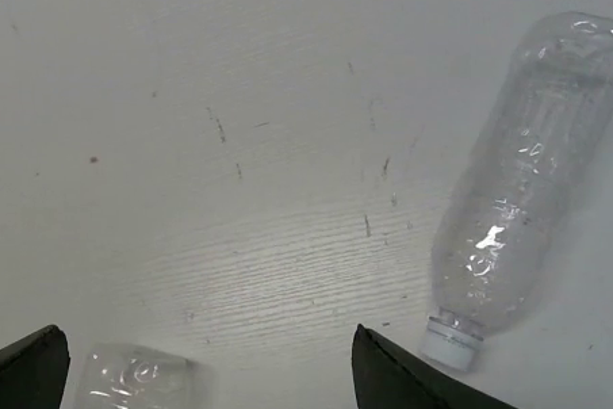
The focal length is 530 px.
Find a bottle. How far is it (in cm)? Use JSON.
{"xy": [573, 62], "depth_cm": 33.9}
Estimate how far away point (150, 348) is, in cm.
39.7
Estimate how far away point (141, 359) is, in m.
0.347
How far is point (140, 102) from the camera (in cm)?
43.2
